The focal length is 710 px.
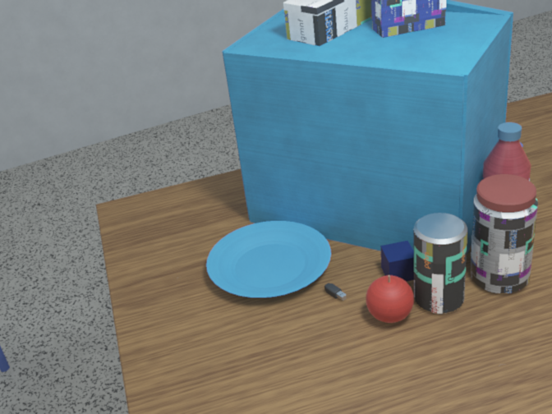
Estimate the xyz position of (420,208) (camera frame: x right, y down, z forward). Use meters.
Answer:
(0.202, 0.002, 0.980)

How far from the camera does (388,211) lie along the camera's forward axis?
3.317ft

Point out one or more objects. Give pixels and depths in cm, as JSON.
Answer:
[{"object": "plug", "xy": [334, 292], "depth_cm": 97.2}, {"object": "jar", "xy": [503, 233], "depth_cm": 88.9}, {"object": "can", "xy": [439, 262], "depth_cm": 87.9}, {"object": "plate", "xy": [269, 259], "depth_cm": 106.5}]

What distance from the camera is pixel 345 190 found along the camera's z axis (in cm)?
102.8

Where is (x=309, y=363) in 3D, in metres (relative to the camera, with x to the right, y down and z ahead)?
(0.042, 0.196, 0.883)

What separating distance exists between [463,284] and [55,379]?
4.974 ft

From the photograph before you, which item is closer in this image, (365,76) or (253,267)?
(365,76)

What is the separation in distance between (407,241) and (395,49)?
0.878ft

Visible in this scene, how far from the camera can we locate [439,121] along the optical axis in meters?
0.90

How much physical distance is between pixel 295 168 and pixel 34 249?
1.87m

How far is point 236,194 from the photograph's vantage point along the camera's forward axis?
1.24 meters

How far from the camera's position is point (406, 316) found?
912mm

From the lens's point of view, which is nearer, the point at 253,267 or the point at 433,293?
the point at 433,293

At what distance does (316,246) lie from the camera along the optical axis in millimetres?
1062

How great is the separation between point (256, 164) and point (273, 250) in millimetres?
134

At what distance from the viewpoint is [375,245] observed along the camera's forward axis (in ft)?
3.46

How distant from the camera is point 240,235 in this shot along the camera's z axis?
1105 millimetres
